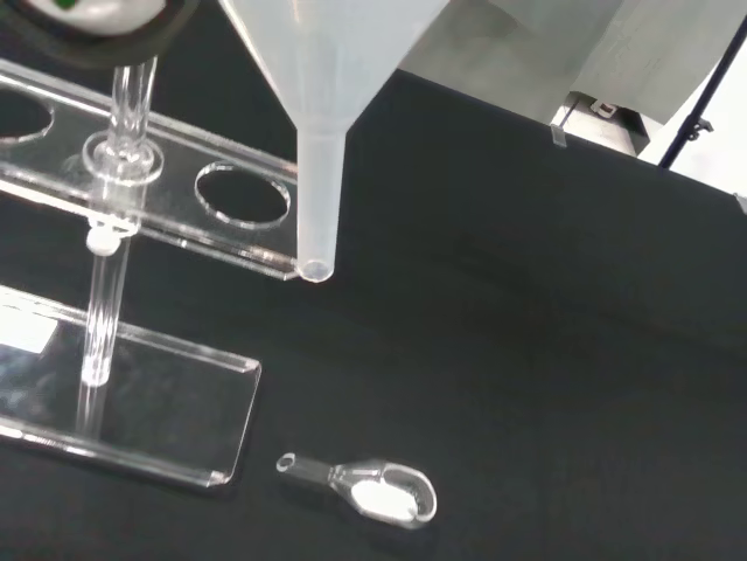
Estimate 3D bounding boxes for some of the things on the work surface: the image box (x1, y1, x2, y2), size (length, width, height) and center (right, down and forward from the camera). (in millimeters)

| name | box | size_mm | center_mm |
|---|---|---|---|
| clear plastic scoop | [277, 453, 437, 529] | [104, 26, 28] | [-9, 131, 456] |

